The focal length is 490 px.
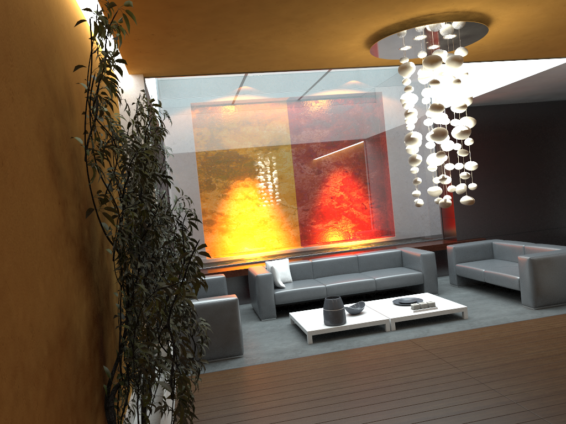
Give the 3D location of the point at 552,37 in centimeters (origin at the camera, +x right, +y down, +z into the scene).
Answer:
(266, -172, 483)

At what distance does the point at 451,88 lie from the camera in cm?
854

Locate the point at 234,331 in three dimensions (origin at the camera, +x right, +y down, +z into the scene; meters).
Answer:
(-0.52, 1.30, 5.31)

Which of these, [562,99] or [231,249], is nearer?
[231,249]

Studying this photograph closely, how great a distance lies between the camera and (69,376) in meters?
1.93

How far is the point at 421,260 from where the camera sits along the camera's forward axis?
7327 mm

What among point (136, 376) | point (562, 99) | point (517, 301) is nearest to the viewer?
point (136, 376)

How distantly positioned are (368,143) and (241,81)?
255 cm

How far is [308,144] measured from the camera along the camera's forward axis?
8774 millimetres

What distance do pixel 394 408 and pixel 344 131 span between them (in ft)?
19.6

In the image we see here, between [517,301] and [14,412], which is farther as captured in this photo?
[517,301]

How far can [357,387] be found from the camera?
419 cm

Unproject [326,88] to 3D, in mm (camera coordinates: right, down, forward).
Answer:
(792, -2237, 8835)

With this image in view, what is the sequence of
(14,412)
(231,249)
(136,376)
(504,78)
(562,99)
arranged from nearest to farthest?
(14,412)
(136,376)
(504,78)
(231,249)
(562,99)

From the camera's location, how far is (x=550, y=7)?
3.93 meters

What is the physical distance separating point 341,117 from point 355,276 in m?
3.08

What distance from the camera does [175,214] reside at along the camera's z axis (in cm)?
833

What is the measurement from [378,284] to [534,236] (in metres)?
3.91

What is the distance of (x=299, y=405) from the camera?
13.0ft

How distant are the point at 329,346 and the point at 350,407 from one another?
161 centimetres

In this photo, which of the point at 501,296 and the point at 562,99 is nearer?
the point at 501,296

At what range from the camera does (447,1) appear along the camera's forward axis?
11.7 feet

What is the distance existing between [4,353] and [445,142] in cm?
380
